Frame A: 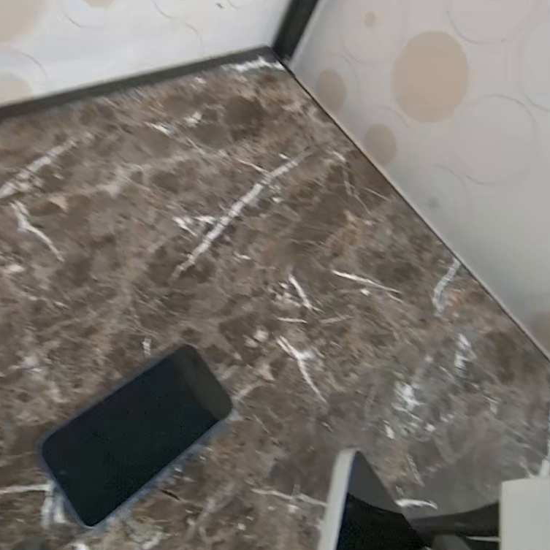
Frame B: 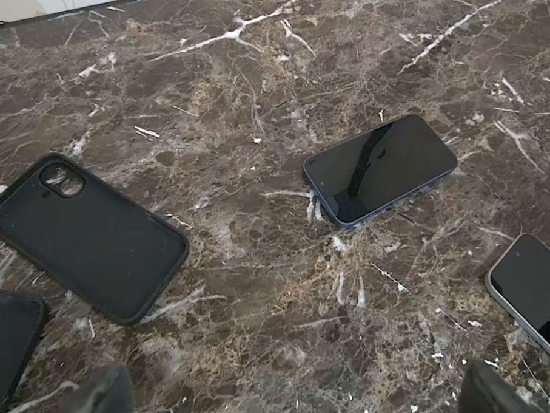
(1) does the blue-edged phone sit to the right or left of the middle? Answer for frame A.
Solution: left
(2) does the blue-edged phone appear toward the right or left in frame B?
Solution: right
